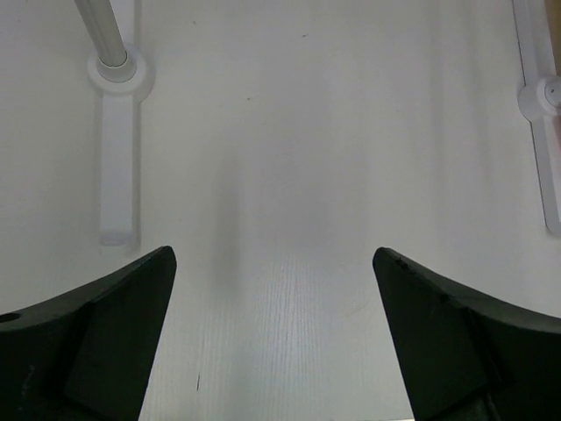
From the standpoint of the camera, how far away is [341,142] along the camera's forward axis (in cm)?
39.3

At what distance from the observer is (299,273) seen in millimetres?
361

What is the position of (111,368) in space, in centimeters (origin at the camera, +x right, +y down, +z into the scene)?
(-4.8, 4.3, 9.5)

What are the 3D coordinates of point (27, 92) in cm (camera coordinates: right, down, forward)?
(-25.3, -12.0, 33.6)

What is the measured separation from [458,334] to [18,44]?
1.475 ft

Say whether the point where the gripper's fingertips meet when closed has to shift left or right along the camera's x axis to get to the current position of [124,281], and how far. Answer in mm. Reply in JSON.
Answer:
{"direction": "left", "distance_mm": 46}

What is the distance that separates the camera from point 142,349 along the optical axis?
0.115m

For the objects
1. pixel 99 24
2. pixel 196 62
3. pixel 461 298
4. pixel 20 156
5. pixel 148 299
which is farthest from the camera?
pixel 196 62

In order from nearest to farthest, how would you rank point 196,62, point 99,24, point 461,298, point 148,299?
1. point 461,298
2. point 148,299
3. point 99,24
4. point 196,62

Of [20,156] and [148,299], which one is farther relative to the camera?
[20,156]

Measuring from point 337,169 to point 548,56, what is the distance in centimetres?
34.0

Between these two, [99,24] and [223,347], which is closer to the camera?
[99,24]

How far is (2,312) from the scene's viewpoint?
304mm

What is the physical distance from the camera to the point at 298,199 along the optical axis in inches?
14.68

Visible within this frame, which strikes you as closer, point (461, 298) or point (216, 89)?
point (461, 298)

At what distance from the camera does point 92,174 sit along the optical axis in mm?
336

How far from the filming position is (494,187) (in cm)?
42.4

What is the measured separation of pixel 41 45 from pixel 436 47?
459 millimetres

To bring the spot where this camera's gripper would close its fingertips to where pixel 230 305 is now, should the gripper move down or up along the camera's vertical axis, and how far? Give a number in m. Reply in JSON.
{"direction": "down", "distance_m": 0.073}

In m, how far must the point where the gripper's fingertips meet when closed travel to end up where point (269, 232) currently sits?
0.213

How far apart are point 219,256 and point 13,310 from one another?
0.190 metres

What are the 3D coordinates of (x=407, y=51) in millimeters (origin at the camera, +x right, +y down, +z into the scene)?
(159, -206, 430)

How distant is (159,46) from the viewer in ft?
1.214

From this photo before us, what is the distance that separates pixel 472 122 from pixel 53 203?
0.487 metres

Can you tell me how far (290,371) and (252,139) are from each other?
24.5cm

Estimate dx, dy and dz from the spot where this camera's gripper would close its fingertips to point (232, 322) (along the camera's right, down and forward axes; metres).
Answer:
(-0.047, 0.089, 0.191)

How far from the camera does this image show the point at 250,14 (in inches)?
15.61
